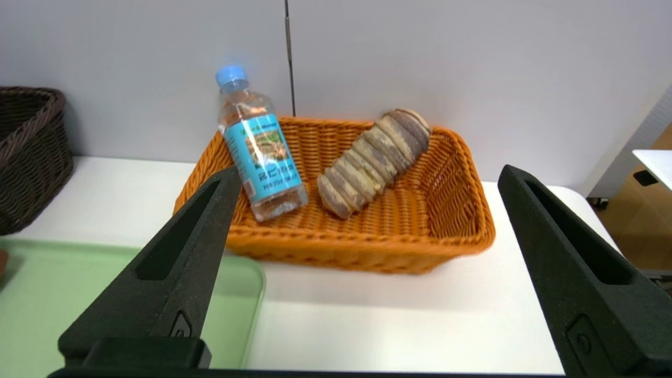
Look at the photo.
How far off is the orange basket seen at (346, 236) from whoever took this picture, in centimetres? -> It's 29.0 cm away.
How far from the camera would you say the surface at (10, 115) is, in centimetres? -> 43.8 cm.
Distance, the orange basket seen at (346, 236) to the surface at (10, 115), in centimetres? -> It's about 47.6 cm.
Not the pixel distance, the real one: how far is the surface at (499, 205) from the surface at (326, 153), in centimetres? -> They're about 24.1 cm apart.
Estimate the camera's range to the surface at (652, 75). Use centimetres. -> 37.9 cm.
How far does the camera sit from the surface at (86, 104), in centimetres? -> Approximately 44.3 cm.
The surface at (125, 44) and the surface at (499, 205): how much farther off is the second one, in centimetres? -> My estimate is 7.0 cm.
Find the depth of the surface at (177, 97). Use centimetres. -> It's roughly 42.9 cm from the lens.
